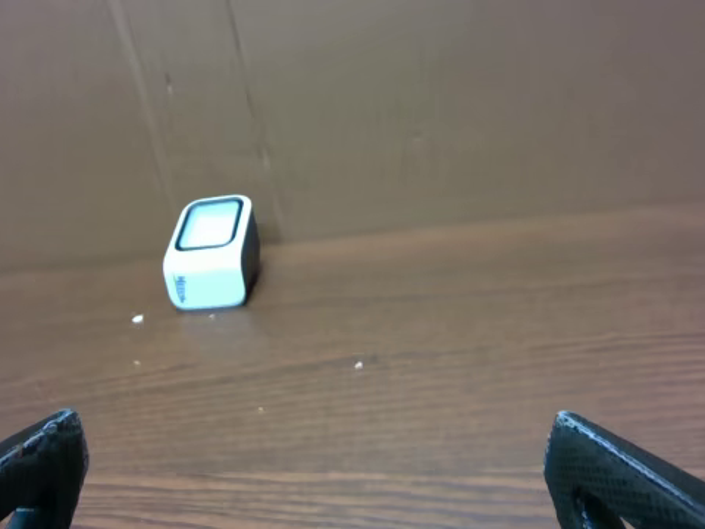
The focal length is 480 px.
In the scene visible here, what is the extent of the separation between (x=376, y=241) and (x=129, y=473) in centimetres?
38.6

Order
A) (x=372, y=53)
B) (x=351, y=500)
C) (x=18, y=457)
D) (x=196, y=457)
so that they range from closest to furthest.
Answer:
1. (x=18, y=457)
2. (x=351, y=500)
3. (x=196, y=457)
4. (x=372, y=53)

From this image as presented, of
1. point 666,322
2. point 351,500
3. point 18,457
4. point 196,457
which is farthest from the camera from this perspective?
point 666,322

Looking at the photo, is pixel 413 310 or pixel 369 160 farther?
pixel 369 160

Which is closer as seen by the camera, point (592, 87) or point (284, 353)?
point (284, 353)

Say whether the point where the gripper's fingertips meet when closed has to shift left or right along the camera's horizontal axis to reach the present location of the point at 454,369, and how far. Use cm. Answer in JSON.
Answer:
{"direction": "right", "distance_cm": 8.7}

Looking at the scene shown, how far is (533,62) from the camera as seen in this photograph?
0.536 m

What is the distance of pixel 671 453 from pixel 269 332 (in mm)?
318

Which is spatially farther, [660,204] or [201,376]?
[660,204]

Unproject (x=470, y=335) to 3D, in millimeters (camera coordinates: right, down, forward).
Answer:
(100, 61, 416)

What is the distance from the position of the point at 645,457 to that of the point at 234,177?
1.959ft

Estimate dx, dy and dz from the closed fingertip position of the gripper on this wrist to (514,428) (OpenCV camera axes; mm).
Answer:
(115, 74, 229)

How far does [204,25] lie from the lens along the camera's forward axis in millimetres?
542

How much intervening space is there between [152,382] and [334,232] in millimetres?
313

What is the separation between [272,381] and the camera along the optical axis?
396mm

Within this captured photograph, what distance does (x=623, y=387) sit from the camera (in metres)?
0.344

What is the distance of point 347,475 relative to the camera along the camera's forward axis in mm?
305

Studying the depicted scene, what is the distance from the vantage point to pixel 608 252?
51.0 centimetres

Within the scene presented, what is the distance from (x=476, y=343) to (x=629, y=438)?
0.128 meters

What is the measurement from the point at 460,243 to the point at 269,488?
36.8 cm

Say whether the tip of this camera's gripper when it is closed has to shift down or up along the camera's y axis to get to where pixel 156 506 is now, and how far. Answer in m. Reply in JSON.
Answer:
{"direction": "down", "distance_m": 0.123}

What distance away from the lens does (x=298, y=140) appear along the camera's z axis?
59.3cm

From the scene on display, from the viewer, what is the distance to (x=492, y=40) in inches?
20.82

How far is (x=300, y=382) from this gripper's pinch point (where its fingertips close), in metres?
0.304

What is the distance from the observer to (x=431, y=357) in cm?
39.8

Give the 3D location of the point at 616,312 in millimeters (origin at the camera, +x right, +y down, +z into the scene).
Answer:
(221, 40, 419)

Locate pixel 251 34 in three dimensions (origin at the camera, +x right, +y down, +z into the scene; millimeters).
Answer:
(-117, -267, 543)
